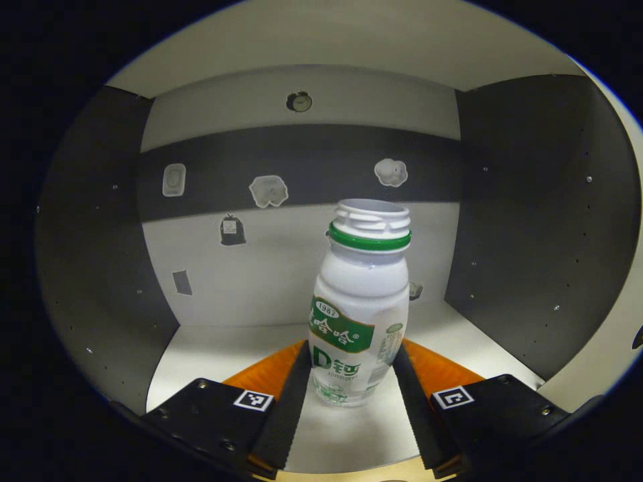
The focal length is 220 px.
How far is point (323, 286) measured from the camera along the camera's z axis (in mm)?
95

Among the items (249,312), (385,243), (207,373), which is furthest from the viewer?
(249,312)

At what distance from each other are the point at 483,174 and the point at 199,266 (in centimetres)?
43.6

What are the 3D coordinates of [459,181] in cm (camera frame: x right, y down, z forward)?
(21.6, -11.2, 27.7)

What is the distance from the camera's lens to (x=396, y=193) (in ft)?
0.904

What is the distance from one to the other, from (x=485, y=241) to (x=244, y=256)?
342mm

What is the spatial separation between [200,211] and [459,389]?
31.5cm

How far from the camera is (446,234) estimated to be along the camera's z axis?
310mm

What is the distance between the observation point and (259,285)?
29.9 centimetres

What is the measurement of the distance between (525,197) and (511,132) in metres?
0.097

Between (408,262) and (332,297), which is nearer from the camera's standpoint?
(332,297)

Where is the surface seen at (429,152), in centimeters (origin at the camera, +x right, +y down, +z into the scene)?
(15.2, -14.8, 25.8)

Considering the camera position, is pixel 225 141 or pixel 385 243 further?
pixel 225 141

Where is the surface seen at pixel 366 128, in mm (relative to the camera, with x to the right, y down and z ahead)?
(52, -168, 240)

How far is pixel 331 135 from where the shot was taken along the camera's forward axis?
0.239 meters

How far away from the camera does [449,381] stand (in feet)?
0.218

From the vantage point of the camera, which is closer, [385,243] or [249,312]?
[385,243]

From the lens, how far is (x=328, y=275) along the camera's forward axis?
92 mm

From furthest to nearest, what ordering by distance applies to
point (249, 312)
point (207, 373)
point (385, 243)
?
point (249, 312), point (207, 373), point (385, 243)

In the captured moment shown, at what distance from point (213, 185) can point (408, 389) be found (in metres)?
0.296

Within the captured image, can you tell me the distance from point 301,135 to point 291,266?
19.6cm

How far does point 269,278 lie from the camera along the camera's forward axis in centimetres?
29.7

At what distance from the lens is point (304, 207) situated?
26.9cm
